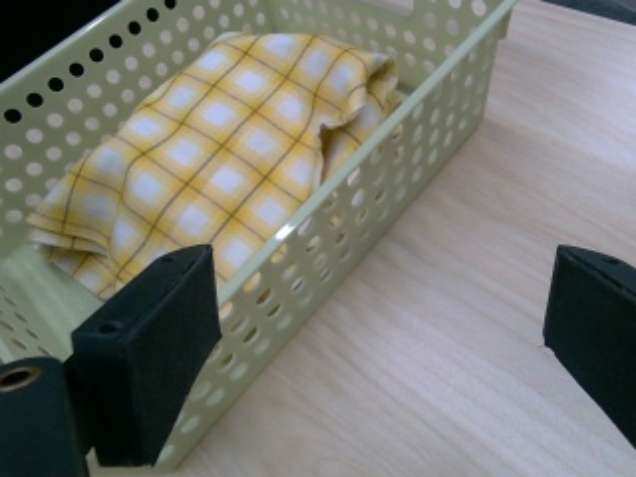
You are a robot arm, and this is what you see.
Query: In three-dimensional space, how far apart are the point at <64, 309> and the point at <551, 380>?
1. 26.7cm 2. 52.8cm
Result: 1.
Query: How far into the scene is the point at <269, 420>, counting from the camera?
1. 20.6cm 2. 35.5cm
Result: 1.
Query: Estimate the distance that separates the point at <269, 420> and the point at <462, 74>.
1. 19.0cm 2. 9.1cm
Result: 1.
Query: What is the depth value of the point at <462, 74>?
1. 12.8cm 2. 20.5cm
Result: 2.
